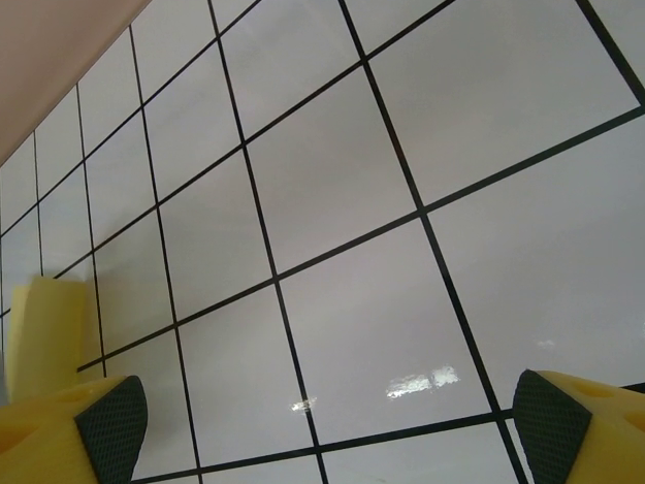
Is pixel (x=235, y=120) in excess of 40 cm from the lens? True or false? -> false
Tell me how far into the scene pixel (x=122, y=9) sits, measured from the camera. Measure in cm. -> about 39.9 cm
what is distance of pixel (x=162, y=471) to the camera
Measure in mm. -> about 288 mm
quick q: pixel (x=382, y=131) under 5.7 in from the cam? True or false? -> false
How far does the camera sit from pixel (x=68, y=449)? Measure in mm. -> about 67 mm
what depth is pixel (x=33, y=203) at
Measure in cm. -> about 46.1 cm
